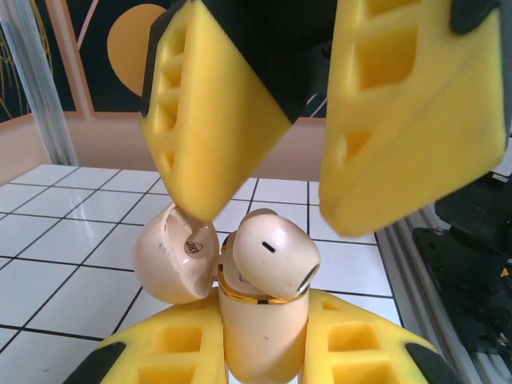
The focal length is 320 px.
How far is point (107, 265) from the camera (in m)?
0.419
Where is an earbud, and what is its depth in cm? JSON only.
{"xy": [276, 255], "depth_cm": 6.1}
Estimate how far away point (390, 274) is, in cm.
40.3
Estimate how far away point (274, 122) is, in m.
0.119
